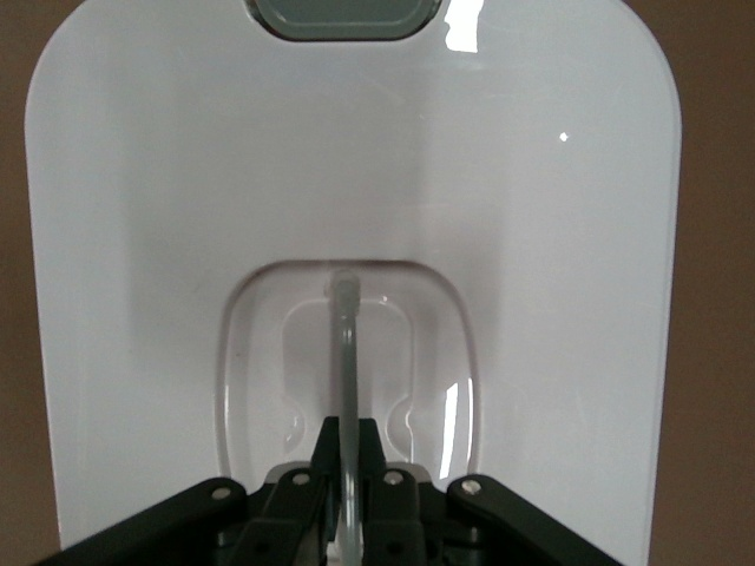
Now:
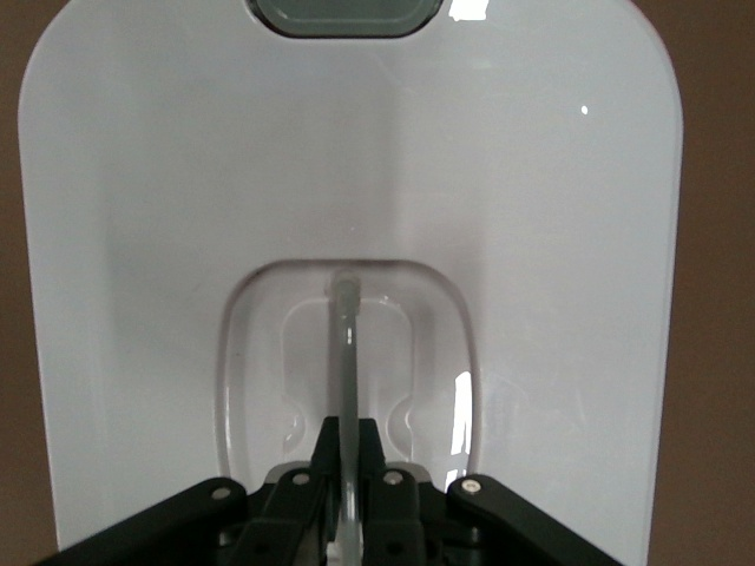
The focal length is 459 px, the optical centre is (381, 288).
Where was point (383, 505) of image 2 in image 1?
on the gripper
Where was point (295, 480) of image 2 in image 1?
on the gripper
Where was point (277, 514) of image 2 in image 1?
on the gripper
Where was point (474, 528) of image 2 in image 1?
on the gripper
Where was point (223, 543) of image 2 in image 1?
on the gripper
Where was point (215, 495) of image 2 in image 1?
on the gripper
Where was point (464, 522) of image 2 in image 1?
on the gripper
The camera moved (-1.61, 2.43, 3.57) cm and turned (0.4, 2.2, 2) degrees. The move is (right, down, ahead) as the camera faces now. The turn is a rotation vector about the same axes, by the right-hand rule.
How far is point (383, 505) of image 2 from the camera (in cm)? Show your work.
In image 1: it moves with the camera, so can't triangulate
Depth ≈ 10.2 cm
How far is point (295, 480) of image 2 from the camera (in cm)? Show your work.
In image 1: it moves with the camera, so can't triangulate
Depth ≈ 11.8 cm
